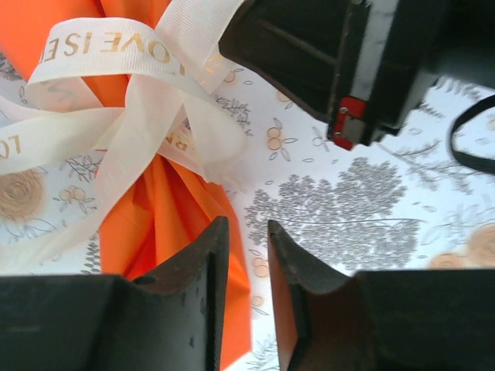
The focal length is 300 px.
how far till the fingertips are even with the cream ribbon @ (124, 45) About 3.2cm
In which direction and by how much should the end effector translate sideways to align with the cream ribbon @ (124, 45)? Left by 4.7cm
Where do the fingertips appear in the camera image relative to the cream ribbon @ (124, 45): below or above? Below
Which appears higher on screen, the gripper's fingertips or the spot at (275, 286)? The gripper's fingertips
